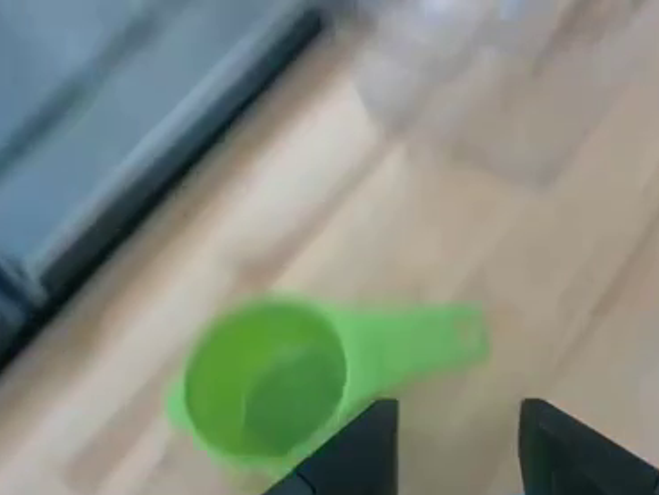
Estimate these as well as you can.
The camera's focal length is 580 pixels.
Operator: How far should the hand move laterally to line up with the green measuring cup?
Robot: 7.3 cm left
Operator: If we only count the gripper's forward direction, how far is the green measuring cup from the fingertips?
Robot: ~18.4 cm
